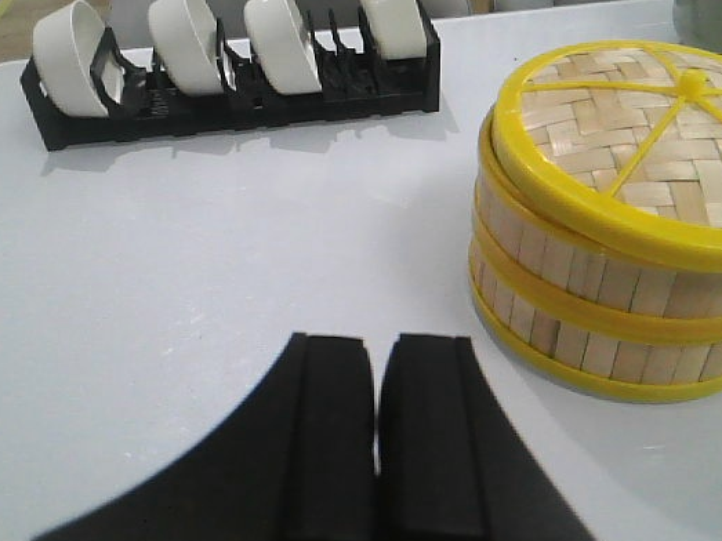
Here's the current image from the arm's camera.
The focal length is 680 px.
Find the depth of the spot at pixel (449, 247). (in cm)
I'd say 55.5cm.
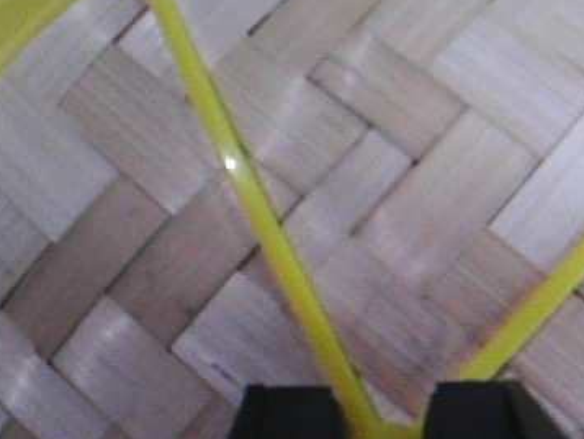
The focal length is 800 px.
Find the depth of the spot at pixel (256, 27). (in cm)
I'd say 14.2cm.
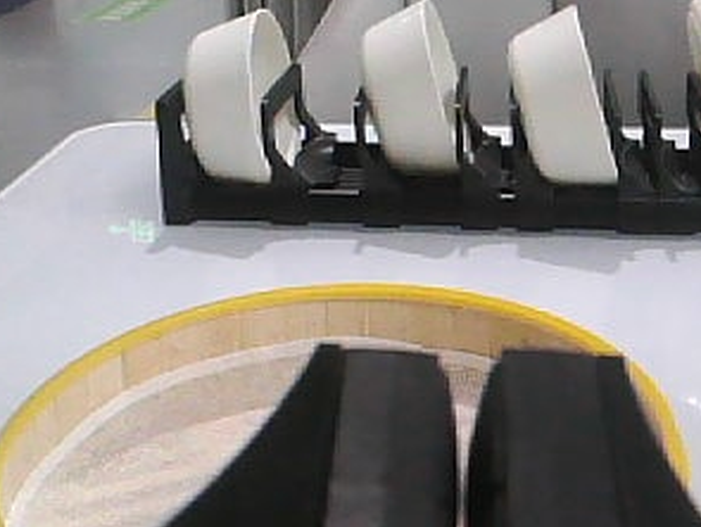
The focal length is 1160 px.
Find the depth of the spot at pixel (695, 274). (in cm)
I'd say 64.7cm.
